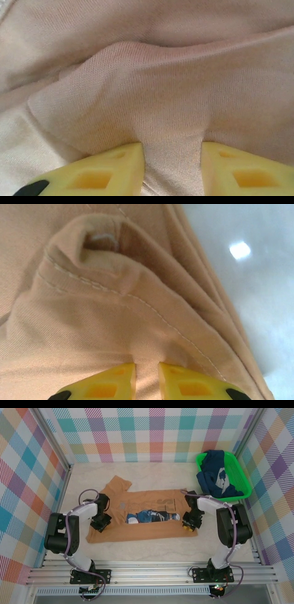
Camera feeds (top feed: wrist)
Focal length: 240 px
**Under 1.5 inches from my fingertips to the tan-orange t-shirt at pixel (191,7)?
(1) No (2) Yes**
(1)

